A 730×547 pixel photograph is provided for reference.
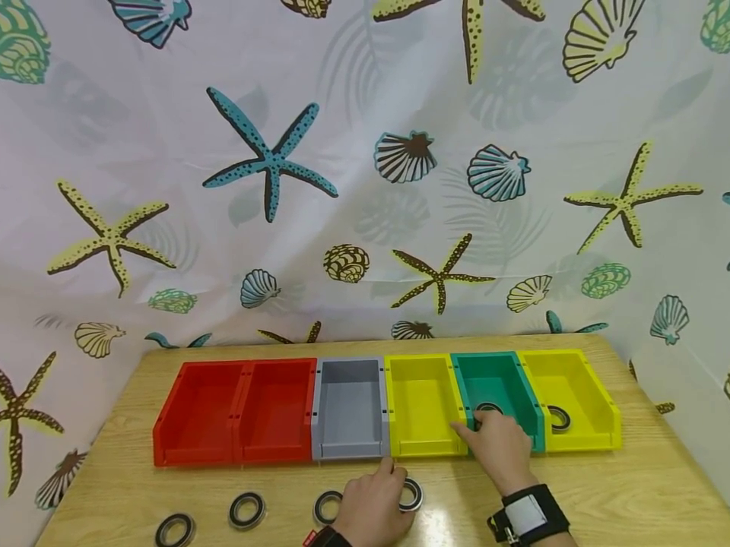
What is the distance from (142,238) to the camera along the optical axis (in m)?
0.632

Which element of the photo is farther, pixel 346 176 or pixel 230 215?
pixel 230 215

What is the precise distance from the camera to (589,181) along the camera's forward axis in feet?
1.922

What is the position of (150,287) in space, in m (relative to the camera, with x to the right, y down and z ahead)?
(-0.380, 0.027, 0.682)

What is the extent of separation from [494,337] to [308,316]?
1.327ft

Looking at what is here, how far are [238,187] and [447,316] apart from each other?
47.7 centimetres

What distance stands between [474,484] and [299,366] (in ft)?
1.152

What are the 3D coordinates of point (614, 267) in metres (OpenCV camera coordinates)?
(0.472, -0.014, 0.713)

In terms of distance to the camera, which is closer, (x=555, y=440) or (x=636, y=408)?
(x=555, y=440)

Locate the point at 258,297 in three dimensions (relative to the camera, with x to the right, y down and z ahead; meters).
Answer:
(-0.198, 0.050, 0.711)

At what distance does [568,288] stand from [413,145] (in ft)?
1.548

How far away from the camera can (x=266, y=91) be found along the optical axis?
0.486 m

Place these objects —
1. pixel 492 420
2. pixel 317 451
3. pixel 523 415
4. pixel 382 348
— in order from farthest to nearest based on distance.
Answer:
pixel 382 348
pixel 523 415
pixel 317 451
pixel 492 420

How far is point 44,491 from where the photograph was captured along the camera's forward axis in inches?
22.35

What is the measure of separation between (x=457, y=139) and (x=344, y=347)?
51.9cm

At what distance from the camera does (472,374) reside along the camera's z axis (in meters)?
0.696

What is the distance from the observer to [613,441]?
0.596 meters

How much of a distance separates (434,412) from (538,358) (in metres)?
0.223

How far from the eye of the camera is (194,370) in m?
0.681

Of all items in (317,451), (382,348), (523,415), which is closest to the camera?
(317,451)

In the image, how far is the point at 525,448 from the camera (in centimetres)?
52.1

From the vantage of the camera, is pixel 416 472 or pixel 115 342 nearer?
pixel 416 472

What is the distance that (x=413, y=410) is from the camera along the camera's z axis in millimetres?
698
